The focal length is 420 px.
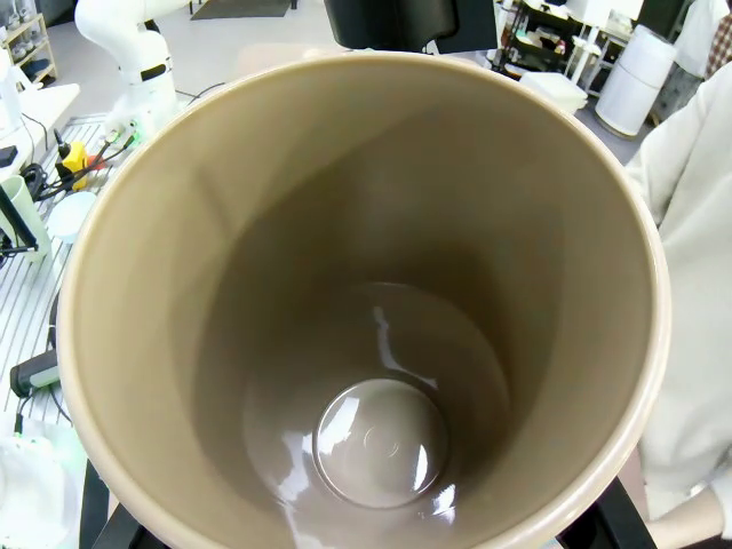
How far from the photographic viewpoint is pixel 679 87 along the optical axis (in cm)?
253.1

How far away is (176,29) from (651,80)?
3.831 metres

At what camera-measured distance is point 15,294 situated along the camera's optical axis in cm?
56.9

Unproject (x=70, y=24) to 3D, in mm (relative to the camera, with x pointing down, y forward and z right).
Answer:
(-2940, 3104, -3407)

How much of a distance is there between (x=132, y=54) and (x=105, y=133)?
22.0cm

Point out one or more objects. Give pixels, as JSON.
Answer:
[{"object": "cup", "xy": [366, 310]}]

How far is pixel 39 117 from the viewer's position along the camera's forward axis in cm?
77.4

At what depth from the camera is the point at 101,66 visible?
96.77 inches

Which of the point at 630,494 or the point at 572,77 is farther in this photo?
the point at 572,77

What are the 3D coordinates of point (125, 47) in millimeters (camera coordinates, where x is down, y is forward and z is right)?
(-437, 581, -454)

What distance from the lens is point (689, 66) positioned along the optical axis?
7.459ft

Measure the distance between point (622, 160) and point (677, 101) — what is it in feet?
3.719

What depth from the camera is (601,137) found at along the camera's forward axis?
2.563 metres

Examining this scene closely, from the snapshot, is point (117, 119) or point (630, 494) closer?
point (630, 494)

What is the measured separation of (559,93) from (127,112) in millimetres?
2438

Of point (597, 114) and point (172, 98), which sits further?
point (597, 114)

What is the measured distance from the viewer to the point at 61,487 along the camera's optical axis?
39.4 centimetres

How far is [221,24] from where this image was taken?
9.690 feet
